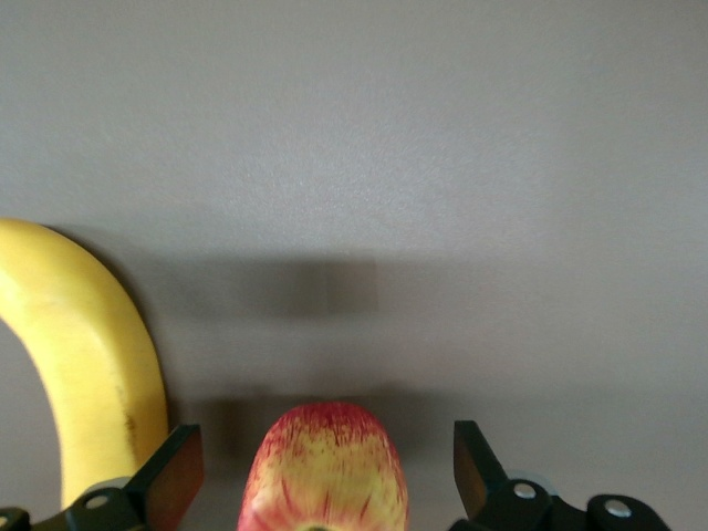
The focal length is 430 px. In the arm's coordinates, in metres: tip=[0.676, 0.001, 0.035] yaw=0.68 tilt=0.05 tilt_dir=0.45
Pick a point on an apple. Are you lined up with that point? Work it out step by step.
Apple: pixel (323, 477)
Where the gripper would land: (331, 407)
Offset right in the image ≈ -0.004 m
Offset up in the image ≈ -0.012 m
Image right, in the arm's axes = (cos(yaw), sin(yaw)) = (cos(0.68), sin(0.68)) = (0.778, 0.629)
Image up, in the arm's axes = (-sin(yaw), cos(yaw)) = (-0.629, 0.778)
Move = offset right × image right + offset up × image up = -0.004 × (0.778, 0.629) + (-0.012) × (-0.629, 0.778) = (0.004, -0.012) m
Target = tip + move = (0.676, 0.001) + (0.004, -0.012) = (0.680, -0.011) m
Length of the move = √(0.004² + (-0.012)²) = 0.013 m
Lined up (within 0.02 m)? 0.013 < 0.02, so yes
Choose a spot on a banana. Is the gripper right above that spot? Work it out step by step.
Banana: pixel (90, 354)
Where the gripper would land: (331, 407)
Offset right in the image ≈ -0.095 m
Offset up in the image ≈ 0.030 m
Image right, in the arm's axes = (cos(yaw), sin(yaw)) = (cos(0.68), sin(0.68)) = (0.778, 0.629)
Image up, in the arm's axes = (-sin(yaw), cos(yaw)) = (-0.629, 0.778)
Move = offset right × image right + offset up × image up = -0.095 × (0.778, 0.629) + 0.030 × (-0.629, 0.778) = (-0.093, -0.036) m
Target = tip + move = (0.676, 0.001) + (-0.093, -0.036) = (0.583, -0.035) m
Length of the move = √((-0.093)² + (-0.036)²) = 0.100 m
Lined up (within 0.02 m)? 0.100 ≥ 0.02, so no
